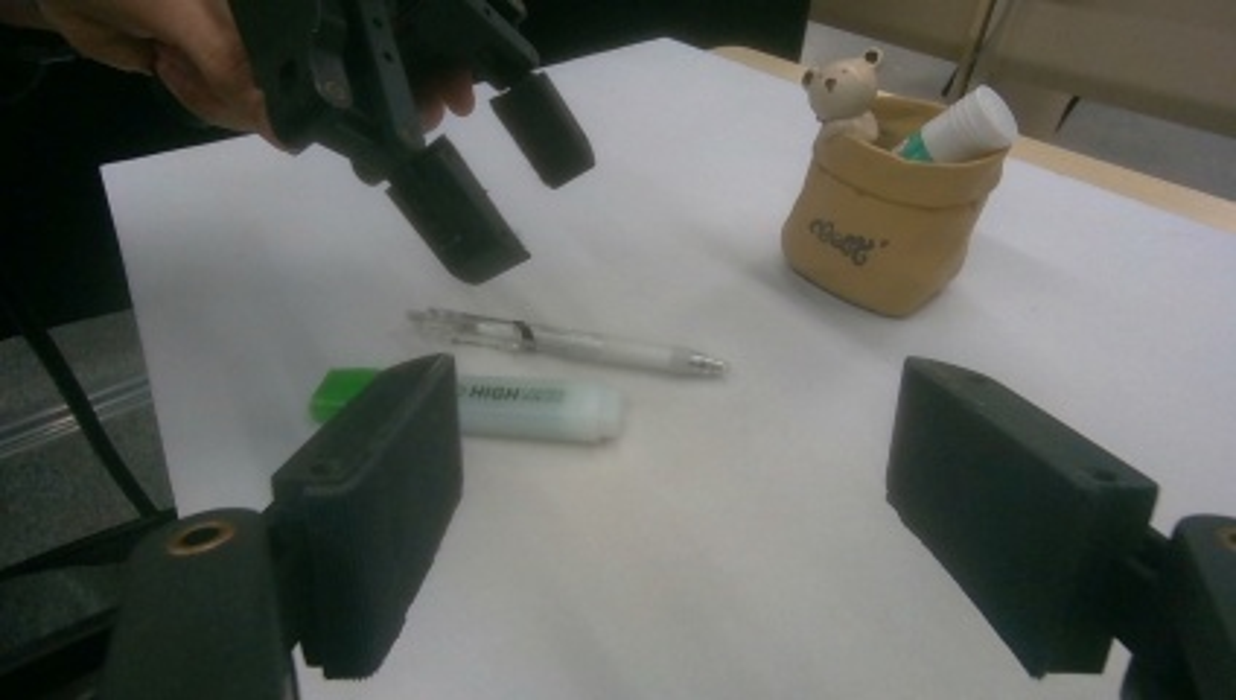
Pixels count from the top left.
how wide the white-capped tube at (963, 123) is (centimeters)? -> roughly 2.1 centimeters
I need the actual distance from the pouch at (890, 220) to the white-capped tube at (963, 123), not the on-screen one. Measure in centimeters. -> roughly 4.4 centimeters
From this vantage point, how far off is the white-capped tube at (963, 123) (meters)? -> roughly 0.248 meters
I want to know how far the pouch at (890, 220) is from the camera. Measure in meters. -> roughly 0.266 meters
